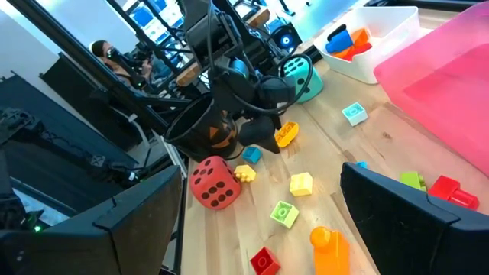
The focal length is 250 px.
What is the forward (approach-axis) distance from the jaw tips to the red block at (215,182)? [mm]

331 millimetres

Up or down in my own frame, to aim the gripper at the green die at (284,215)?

down

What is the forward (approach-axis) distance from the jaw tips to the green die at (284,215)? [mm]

228 millimetres

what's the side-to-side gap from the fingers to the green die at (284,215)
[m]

0.053 metres to the right

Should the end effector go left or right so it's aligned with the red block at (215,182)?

left

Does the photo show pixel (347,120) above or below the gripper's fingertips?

above

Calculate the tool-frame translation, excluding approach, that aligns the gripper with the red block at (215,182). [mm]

67 millimetres to the left / 203 millimetres down

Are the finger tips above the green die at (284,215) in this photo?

yes

